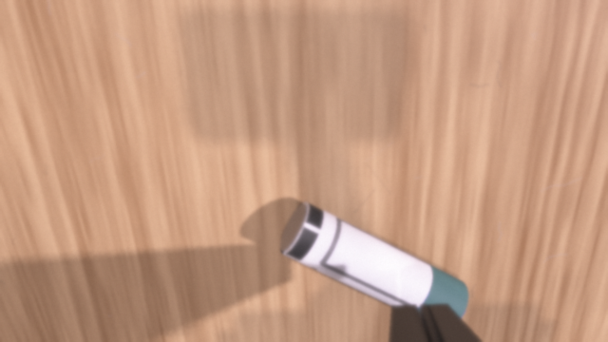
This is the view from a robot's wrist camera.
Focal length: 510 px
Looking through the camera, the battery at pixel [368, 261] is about 126 mm away.
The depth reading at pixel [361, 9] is 112 mm.
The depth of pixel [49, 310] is 148 mm.
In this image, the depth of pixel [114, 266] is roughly 141 mm.
